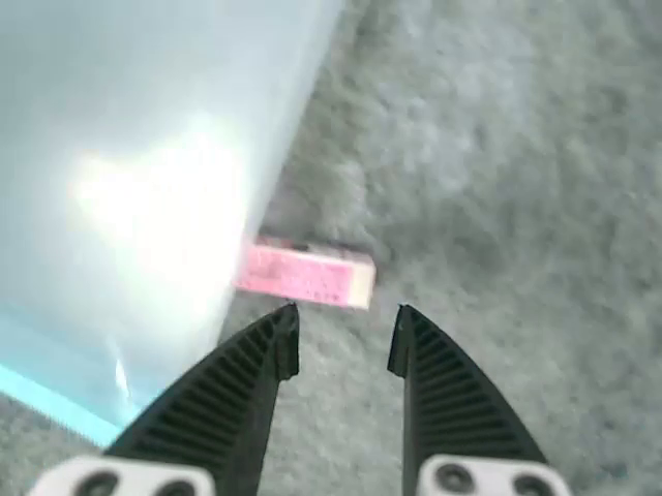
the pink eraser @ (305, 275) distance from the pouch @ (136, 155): 7 cm.
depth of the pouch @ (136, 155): 16 cm.
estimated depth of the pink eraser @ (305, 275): 16 cm.
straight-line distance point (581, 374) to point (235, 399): 15 cm.
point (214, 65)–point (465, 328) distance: 13 cm.
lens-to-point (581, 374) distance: 19 cm.
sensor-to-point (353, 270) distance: 16 cm.
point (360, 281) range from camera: 16 cm.
